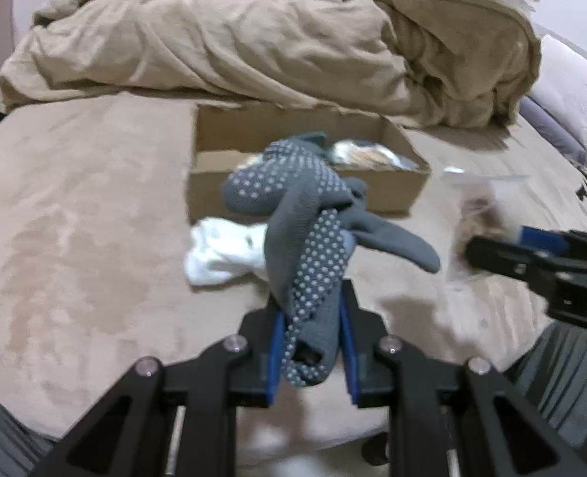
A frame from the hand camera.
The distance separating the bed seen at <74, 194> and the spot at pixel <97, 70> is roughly 289 mm.
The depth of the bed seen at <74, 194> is 263 mm.
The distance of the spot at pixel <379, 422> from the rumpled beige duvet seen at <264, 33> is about 531 mm.
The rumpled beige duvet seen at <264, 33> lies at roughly 383 mm from the camera.
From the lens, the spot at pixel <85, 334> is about 187 mm away.
